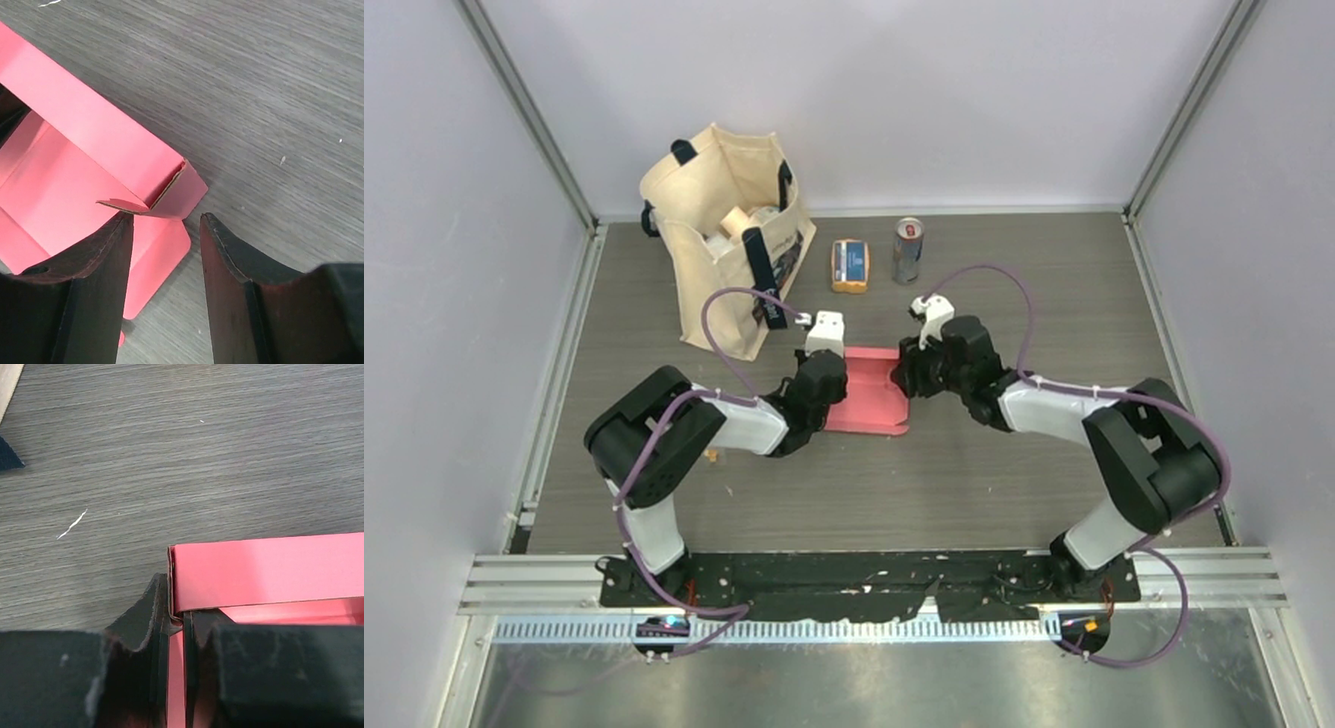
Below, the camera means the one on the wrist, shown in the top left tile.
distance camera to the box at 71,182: 0.205 m.
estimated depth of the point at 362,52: 0.182 m.
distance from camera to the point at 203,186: 0.172 m.
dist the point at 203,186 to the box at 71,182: 0.095 m.
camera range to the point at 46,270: 0.072 m.
